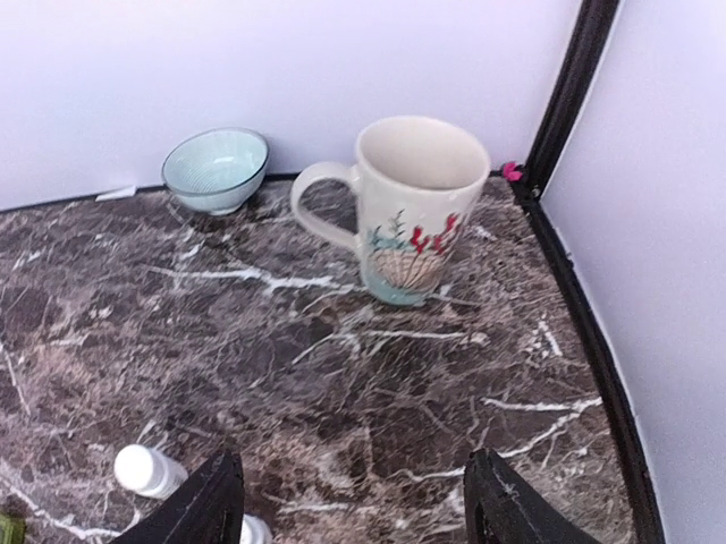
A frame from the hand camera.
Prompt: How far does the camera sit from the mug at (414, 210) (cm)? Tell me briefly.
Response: In camera coordinates, the mug at (414, 210) has a depth of 24.0 centimeters.

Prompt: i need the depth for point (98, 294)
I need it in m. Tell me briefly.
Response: From where the picture was taken, point (98, 294) is about 0.333 meters away.

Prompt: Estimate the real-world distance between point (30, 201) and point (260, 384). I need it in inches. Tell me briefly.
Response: A string stretched from point (30, 201) to point (260, 384) would measure 18.4 inches.

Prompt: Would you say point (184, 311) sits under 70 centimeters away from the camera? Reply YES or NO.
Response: YES

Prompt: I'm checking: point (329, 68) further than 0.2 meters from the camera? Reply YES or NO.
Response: YES

